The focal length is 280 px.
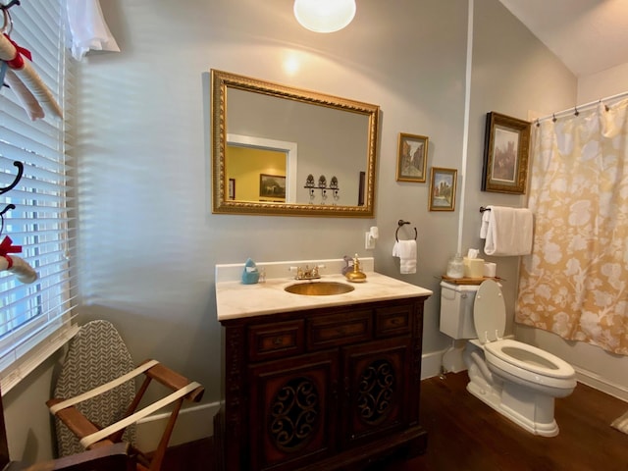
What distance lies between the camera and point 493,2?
2.20 m

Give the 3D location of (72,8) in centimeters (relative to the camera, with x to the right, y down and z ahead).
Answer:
(-102, -96, 119)

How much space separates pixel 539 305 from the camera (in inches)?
96.0

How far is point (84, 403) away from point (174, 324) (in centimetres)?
47

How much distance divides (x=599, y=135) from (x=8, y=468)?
134 inches

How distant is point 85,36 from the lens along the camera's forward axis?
3.96 ft

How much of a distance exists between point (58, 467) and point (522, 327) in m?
3.21

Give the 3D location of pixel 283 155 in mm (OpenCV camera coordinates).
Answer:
(-186, -480, 1683)

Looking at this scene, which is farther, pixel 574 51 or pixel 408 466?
pixel 574 51

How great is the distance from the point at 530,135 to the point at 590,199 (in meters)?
0.72

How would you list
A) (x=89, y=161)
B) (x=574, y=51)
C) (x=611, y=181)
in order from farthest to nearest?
(x=574, y=51)
(x=611, y=181)
(x=89, y=161)

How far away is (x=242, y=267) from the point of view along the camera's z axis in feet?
5.29

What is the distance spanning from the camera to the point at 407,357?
4.92 feet

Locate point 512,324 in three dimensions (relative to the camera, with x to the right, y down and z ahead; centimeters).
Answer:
(186, 83, 262)

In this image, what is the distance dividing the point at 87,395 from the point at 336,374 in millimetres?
1019

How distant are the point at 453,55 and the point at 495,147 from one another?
79cm

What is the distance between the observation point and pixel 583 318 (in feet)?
7.18

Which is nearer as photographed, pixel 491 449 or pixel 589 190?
pixel 491 449

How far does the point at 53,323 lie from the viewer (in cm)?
119

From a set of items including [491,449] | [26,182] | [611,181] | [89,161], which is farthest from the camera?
[611,181]

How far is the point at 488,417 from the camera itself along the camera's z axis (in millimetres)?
1846

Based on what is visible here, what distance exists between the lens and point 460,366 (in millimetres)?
2340

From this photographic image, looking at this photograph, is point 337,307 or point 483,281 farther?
point 483,281
